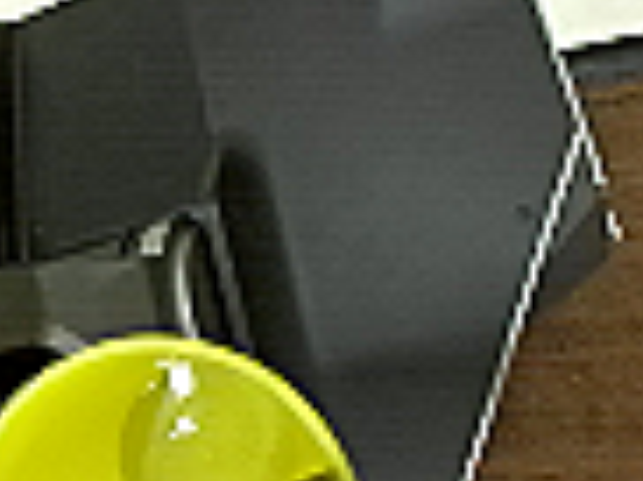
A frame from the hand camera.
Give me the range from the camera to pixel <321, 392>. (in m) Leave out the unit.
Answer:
0.401
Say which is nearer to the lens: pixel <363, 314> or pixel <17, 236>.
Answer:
pixel <363, 314>
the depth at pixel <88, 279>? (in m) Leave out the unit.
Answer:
0.298
